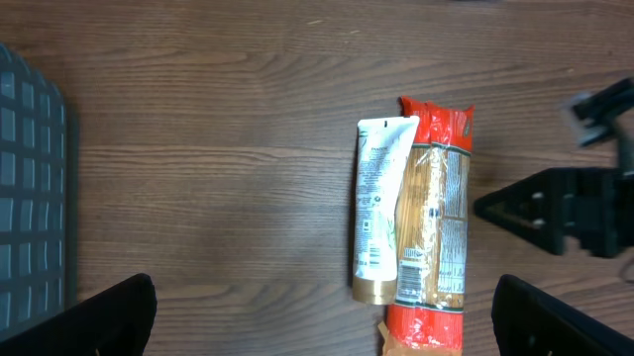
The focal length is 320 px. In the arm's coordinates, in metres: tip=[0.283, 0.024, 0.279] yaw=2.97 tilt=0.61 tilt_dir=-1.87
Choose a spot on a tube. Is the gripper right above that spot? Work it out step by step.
Tube: pixel (386, 133)
Spot straight below the gripper: (295, 244)
Error right in the image ≈ 0.103 m
Error up in the image ≈ 0.128 m
Image right, in the arm's axes = (cos(yaw), sin(yaw)) = (cos(2.97), sin(2.97)) = (-0.985, 0.171)
Image up, in the arm's axes = (-sin(yaw), cos(yaw)) = (-0.171, -0.985)
Move = error right * image right + error up * image up = 0.103 * (-0.985, 0.171) + 0.128 * (-0.171, -0.985) = (-0.123, -0.108) m
New position = tip + move = (0.283, 0.024) + (-0.123, -0.108) = (0.160, -0.084) m
Length of the move = sqrt((-0.123)^2 + (-0.108)^2) = 0.164 m
Lined up (within 0.02 m)? 0.164 >= 0.02, so no
